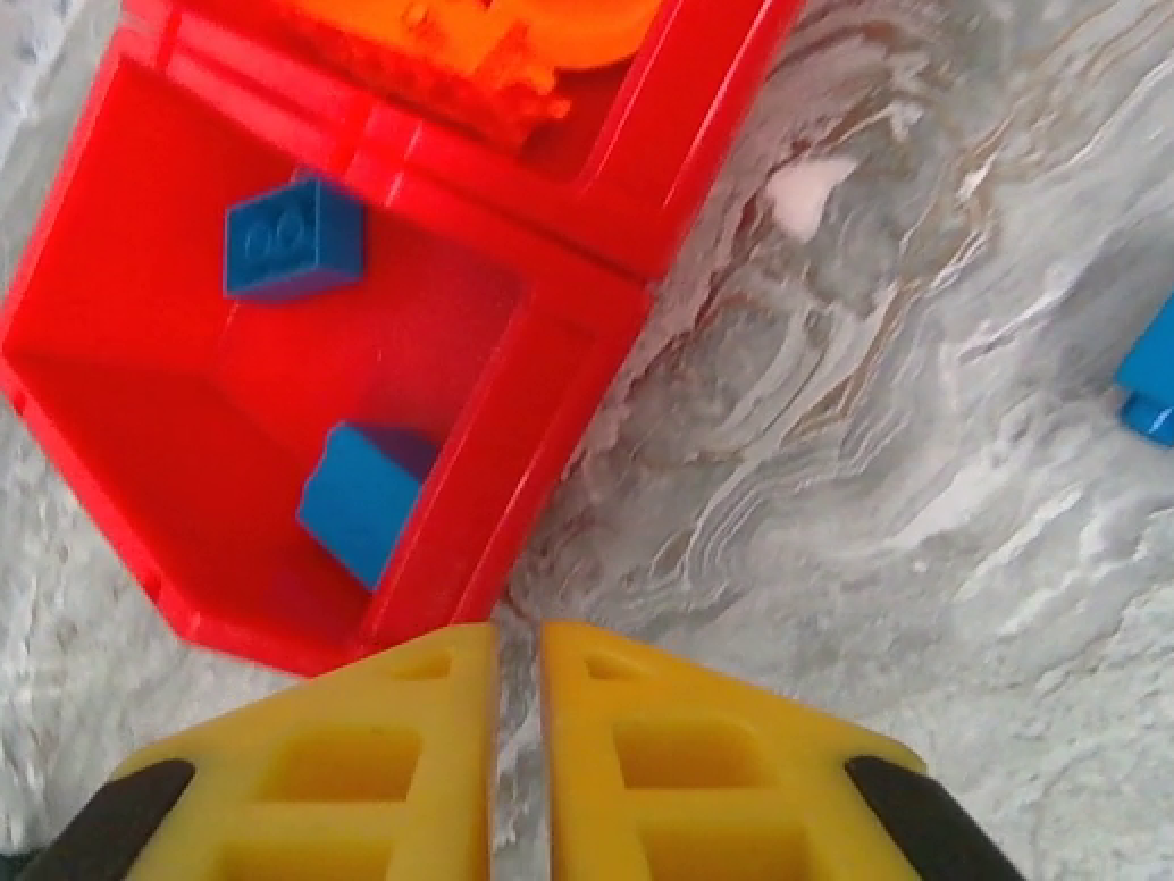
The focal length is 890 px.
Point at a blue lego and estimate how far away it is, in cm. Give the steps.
Position in the image: (296, 239)
Endpoints: (295, 180), (295, 298)
Apparent size = 298 - 180 = 118 px
Physical size ≈ 3.9 cm
Distance = focal length * physical size / apparent size = 890 * 3.9 / 118 = 29.4 cm
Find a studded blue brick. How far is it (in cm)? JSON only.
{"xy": [1168, 371], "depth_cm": 14.3}
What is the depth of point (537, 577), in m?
0.24
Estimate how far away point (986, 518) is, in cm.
18.3
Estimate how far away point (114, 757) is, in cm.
34.1
